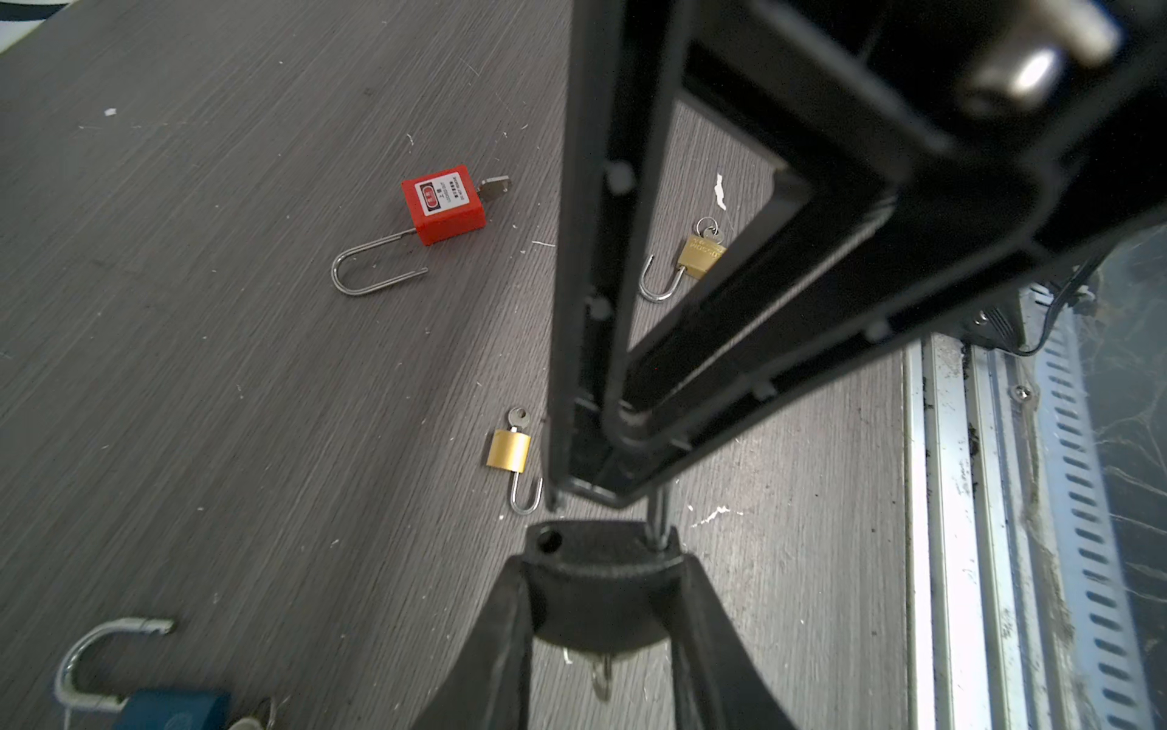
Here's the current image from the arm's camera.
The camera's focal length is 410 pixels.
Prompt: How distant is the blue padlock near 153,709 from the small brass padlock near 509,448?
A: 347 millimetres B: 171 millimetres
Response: B: 171 millimetres

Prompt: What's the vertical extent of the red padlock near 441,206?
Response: 22 millimetres

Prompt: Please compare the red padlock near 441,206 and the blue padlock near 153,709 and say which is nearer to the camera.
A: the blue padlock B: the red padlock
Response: A: the blue padlock

